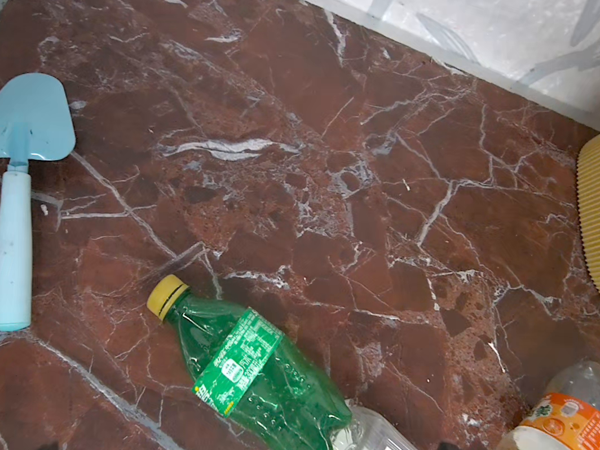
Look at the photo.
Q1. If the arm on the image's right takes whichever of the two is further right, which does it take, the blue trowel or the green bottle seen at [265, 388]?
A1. The green bottle.

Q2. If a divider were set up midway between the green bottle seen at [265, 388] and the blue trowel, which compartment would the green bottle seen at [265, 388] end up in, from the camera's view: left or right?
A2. Right.

